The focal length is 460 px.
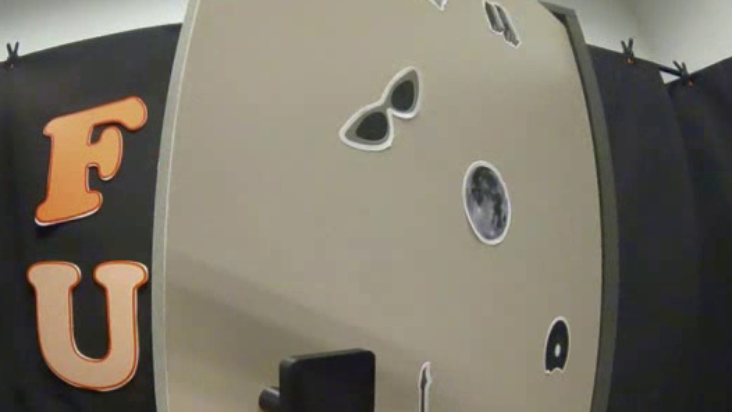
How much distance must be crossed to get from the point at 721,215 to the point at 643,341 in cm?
38.7

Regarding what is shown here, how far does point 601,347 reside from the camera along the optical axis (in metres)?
0.321

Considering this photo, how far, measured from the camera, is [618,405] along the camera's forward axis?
29.14 inches

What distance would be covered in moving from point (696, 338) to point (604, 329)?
0.718 meters

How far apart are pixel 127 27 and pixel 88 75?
0.697 ft

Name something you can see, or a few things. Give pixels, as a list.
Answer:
- door (326, 251)

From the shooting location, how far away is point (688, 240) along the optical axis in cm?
83.0

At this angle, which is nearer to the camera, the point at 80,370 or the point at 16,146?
the point at 80,370

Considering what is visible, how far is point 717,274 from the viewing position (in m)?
0.788

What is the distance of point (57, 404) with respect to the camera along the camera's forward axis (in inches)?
25.33

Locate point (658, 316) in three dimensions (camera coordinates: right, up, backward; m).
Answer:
(0.617, -0.220, -0.787)

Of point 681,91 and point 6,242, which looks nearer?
point 6,242

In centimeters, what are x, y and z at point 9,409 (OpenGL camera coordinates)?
(-72.4, -41.6, -61.9)

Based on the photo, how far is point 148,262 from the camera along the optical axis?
2.341 ft

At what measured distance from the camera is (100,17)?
989 millimetres

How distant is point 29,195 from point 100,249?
0.249 m

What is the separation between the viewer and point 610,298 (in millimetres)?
330
